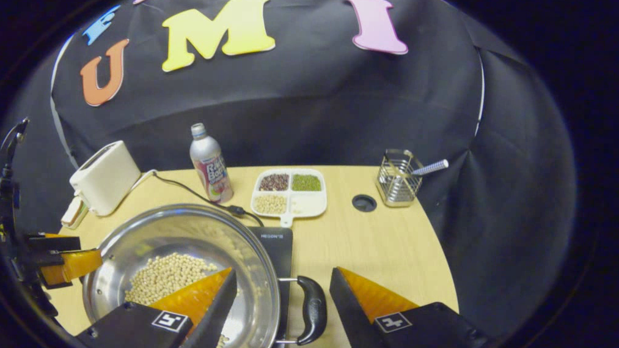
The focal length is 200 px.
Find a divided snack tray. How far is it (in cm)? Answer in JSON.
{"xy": [307, 202], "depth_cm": 40.2}
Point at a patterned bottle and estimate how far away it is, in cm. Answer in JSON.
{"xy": [203, 150], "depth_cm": 35.7}
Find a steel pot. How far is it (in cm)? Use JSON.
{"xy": [192, 230], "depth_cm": 25.8}
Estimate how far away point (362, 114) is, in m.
0.494
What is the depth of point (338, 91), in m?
0.453
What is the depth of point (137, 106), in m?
0.468
